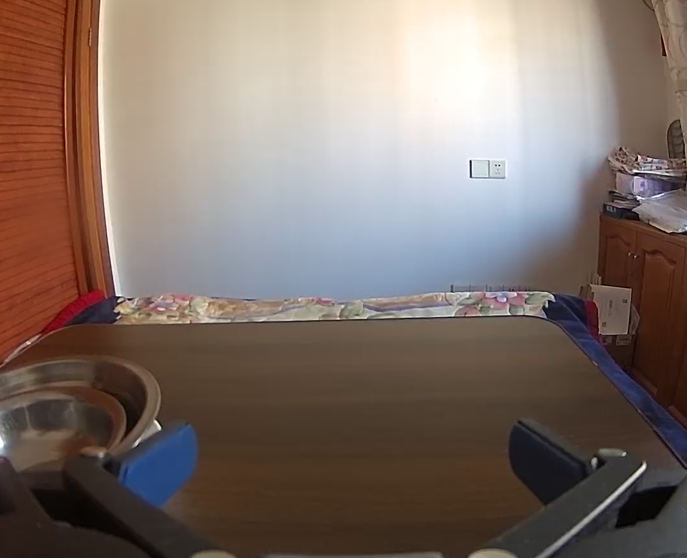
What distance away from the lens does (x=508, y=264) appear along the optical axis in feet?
7.244

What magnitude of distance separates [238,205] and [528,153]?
141.4 cm

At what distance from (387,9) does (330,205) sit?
3.303 ft

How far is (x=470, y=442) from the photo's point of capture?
314 mm

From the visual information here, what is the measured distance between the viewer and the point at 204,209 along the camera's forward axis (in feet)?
7.521

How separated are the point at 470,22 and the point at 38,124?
6.113ft

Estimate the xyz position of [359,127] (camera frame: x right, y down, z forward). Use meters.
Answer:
(0.072, -0.708, 2.140)

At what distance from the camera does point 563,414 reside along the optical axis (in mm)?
337

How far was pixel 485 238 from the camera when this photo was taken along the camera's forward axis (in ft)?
7.197

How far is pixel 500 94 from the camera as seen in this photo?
2.035 meters

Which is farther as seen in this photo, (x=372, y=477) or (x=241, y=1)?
(x=241, y=1)

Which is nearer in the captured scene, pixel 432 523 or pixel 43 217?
pixel 432 523

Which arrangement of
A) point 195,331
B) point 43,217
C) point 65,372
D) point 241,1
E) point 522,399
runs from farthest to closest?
point 241,1, point 43,217, point 195,331, point 522,399, point 65,372

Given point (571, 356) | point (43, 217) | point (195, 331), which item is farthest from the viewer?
point (43, 217)

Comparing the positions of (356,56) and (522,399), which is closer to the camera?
(522,399)

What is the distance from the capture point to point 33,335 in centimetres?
112.1

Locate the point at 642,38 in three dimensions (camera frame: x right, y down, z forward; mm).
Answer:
(1500, -1263, 1840)

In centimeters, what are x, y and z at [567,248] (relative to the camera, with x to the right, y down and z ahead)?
(109.5, -16.2, 215.5)

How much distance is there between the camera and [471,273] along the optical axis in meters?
2.238

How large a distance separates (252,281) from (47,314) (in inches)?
48.66

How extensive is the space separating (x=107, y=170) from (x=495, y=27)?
2093 mm

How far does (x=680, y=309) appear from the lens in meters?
1.385

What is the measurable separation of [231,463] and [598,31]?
248.2 cm
